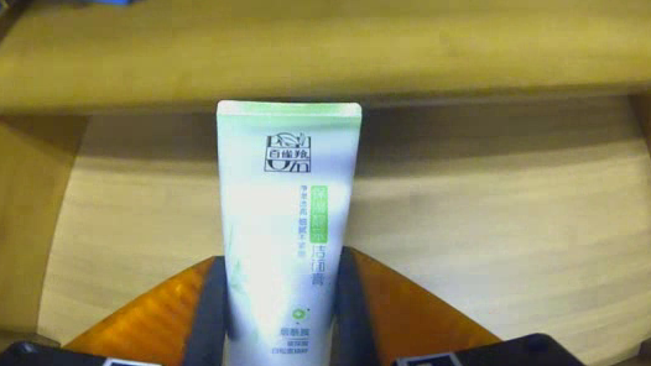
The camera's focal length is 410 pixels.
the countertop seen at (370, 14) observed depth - 19 centimetres
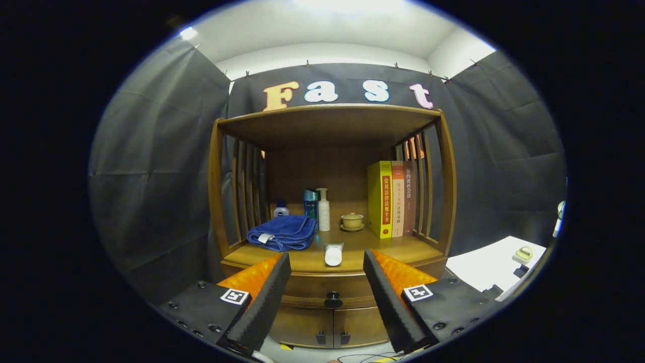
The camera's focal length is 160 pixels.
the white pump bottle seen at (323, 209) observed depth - 61 centimetres
